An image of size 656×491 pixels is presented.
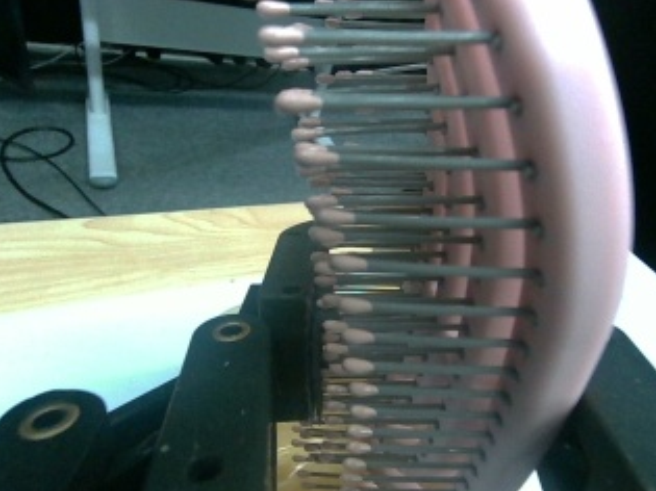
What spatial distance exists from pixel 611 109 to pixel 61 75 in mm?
1917

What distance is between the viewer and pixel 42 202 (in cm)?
116.4

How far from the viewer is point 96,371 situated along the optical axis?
0.232 metres

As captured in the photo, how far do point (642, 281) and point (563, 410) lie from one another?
0.441m

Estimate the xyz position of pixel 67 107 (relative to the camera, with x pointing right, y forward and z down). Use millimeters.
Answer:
(-841, 1481, -448)

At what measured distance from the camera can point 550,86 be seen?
0.048 meters

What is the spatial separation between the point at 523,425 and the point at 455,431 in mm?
11

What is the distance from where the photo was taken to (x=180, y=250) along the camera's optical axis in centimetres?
33.1

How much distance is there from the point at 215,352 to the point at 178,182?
136.3 cm

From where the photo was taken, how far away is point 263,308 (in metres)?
0.084

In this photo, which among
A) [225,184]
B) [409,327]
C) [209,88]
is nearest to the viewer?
[409,327]

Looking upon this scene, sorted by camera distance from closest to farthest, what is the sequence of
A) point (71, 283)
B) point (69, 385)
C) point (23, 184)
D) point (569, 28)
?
1. point (569, 28)
2. point (69, 385)
3. point (71, 283)
4. point (23, 184)

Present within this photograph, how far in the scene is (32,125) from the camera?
1371mm

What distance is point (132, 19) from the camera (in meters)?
1.342

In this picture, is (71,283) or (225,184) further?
(225,184)

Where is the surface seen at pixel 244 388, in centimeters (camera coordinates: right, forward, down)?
(-1.1, 6.2, 2.0)

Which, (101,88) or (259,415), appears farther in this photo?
(101,88)

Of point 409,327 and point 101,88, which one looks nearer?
point 409,327

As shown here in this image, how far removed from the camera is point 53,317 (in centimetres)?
24.8

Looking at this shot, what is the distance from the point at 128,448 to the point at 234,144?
1575 millimetres

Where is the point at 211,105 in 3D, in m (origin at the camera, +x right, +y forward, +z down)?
(-0.438, 1.715, -0.529)

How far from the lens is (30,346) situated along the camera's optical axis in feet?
0.767

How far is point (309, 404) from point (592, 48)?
0.071 metres
